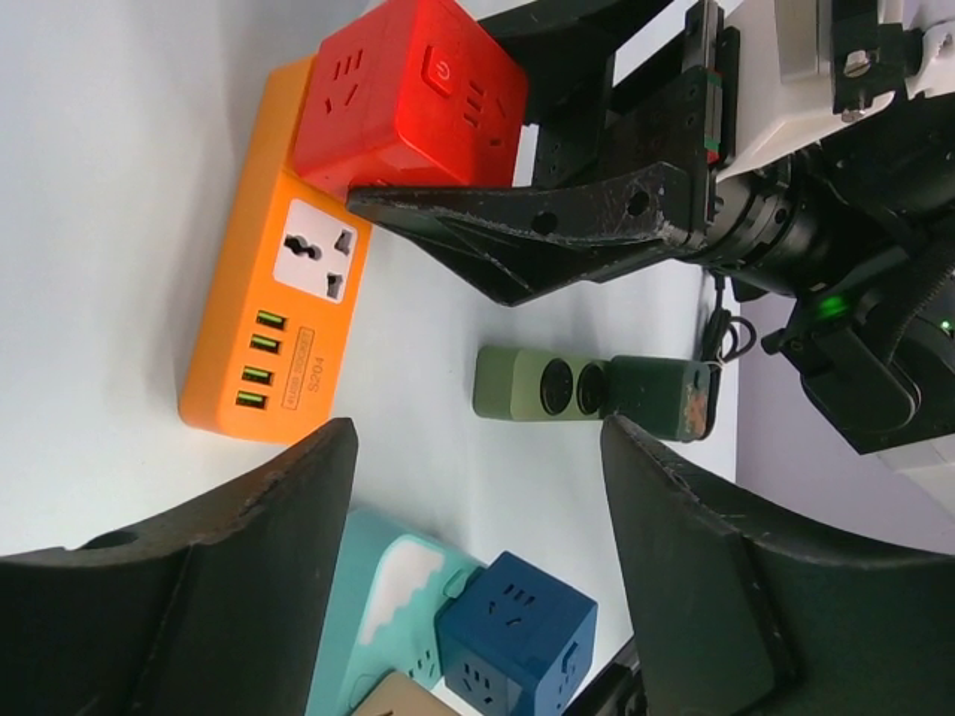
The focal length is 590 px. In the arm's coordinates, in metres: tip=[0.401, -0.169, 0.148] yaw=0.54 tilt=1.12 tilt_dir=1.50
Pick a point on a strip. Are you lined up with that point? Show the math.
Strip: pixel (278, 321)
Where the gripper would land, going straight down: (269, 398)
Error right in the image ≈ 0.006 m
Error up in the image ≈ 0.028 m
Image right, in the arm's axes = (cos(yaw), sin(yaw)) = (cos(0.54), sin(0.54)) = (0.858, 0.514)
Image up, in the arm's axes = (-sin(yaw), cos(yaw)) = (-0.514, 0.858)
Move = error right × image right + error up × image up = 0.006 × (0.858, 0.514) + 0.028 × (-0.514, 0.858) = (-0.009, 0.027) m
Goal = tip + move = (0.401, -0.169) + (-0.009, 0.027) = (0.392, -0.142) m
Distance to move = √((-0.009)² + 0.027²) = 0.028 m
Lined up (within 0.02 m)? 0.028 ≥ 0.02, so no
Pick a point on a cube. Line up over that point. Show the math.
Cube: pixel (411, 97)
Where the gripper would land, going straight down: (269, 398)
Error right in the image ≈ 0.017 m
Error up in the image ≈ 0.096 m
Image right, in the arm's axes = (cos(yaw), sin(yaw)) = (cos(0.54), sin(0.54)) = (0.858, 0.514)
Image up, in the arm's axes = (-sin(yaw), cos(yaw)) = (-0.514, 0.858)
Move = error right × image right + error up × image up = 0.017 × (0.858, 0.514) + 0.096 × (-0.514, 0.858) = (-0.035, 0.091) m
Goal = tip + move = (0.401, -0.169) + (-0.035, 0.091) = (0.366, -0.078) m
Distance to move = √((-0.035)² + 0.091²) = 0.097 m
Already lined up (within 0.02 m)? 0.097 ≥ 0.02, so no
